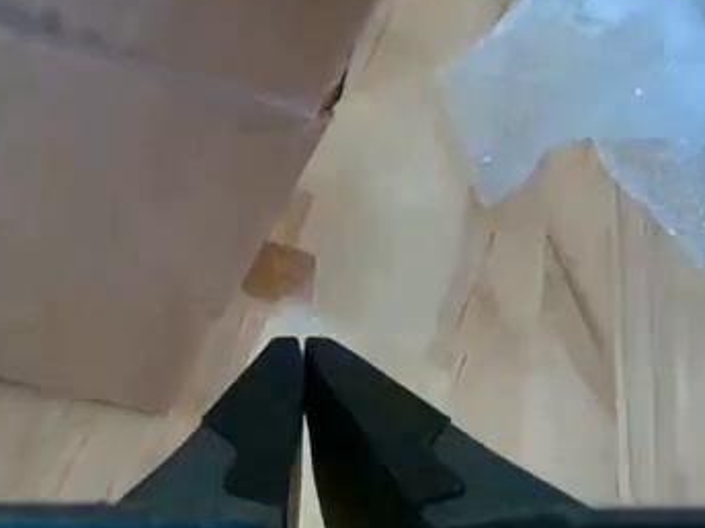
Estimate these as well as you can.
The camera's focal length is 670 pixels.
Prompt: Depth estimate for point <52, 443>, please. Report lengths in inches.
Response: roughly 9.4 in

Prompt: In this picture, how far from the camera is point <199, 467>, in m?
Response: roughly 0.062 m

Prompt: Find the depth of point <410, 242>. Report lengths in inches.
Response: roughly 15.0 in

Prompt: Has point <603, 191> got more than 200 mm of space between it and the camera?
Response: yes

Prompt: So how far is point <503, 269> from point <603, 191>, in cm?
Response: roughly 13.6 cm

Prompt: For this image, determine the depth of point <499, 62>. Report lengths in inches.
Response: roughly 21.1 in

